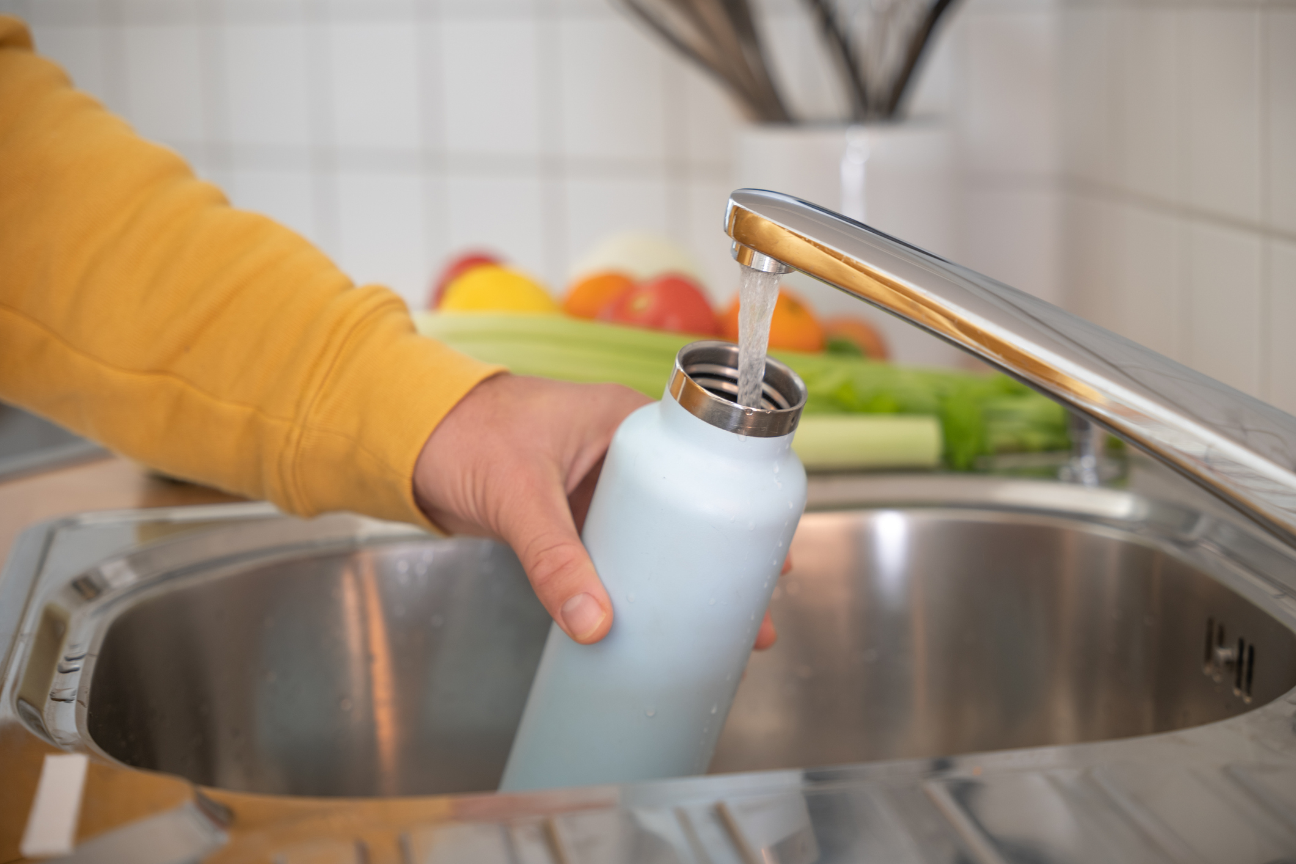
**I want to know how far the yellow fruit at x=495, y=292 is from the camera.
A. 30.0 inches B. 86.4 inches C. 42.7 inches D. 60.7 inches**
C. 42.7 inches

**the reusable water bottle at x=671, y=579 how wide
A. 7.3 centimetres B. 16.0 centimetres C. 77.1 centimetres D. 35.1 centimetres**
A. 7.3 centimetres

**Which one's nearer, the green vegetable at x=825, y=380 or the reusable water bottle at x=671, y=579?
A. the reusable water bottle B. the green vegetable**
A. the reusable water bottle

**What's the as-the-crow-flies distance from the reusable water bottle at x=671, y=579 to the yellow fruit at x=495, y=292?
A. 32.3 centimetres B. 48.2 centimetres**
B. 48.2 centimetres

